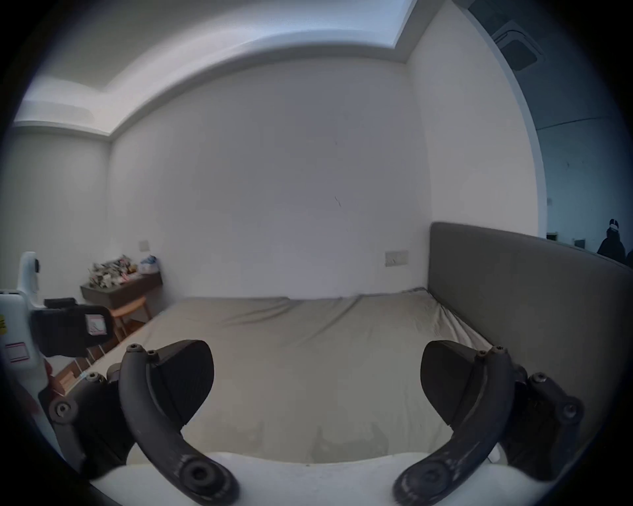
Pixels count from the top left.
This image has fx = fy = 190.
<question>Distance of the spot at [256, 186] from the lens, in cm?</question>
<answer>Maybe 113.3cm.</answer>
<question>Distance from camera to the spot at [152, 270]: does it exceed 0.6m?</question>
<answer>Yes.</answer>
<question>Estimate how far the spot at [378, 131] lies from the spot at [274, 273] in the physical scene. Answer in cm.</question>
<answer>Just about 118.2cm.</answer>
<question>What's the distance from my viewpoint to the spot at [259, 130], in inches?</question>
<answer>Depth: 40.3in.</answer>
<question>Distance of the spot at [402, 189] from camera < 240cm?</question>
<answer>Yes.</answer>
